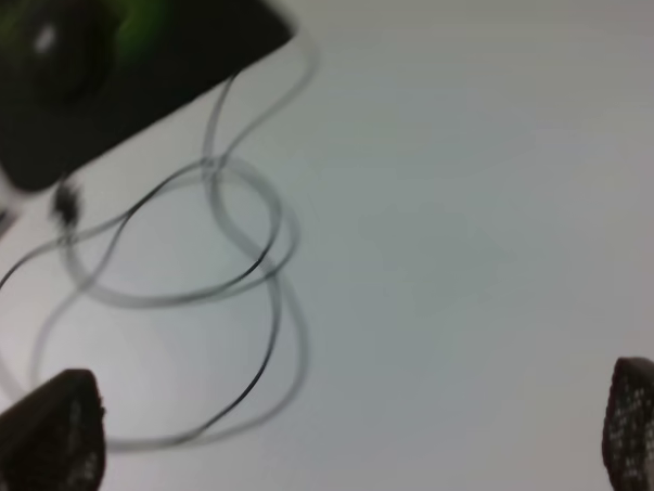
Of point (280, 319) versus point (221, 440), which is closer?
point (221, 440)

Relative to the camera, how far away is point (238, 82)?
0.529 metres

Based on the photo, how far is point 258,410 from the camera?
15.66 inches

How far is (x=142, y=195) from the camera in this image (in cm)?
48.1

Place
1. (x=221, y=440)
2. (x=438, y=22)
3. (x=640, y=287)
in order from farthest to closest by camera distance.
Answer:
(x=438, y=22), (x=640, y=287), (x=221, y=440)

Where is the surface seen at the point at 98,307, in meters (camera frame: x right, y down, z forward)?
(-0.151, 0.041, 0.440)

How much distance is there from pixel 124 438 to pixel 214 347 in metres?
0.074

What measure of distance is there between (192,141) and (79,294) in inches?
5.53

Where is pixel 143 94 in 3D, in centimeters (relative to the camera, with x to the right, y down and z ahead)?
(-14.3, -11.8, 52.0)

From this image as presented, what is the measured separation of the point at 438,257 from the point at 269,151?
15.1 centimetres

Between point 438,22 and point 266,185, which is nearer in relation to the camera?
point 266,185

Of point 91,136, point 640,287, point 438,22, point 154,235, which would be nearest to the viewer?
point 640,287

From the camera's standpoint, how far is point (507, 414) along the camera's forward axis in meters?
0.387

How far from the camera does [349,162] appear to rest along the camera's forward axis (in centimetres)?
48.5

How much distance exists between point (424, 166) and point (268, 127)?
12.3 cm

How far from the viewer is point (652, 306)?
0.416 metres

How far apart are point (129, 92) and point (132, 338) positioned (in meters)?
0.205

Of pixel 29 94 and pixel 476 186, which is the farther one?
pixel 29 94

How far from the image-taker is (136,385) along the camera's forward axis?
0.411 metres

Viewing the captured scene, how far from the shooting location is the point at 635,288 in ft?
1.387

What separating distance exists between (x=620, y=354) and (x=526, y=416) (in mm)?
72

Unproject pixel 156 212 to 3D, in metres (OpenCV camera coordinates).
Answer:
(-0.121, -0.023, 0.473)

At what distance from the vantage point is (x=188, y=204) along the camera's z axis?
18.69 inches
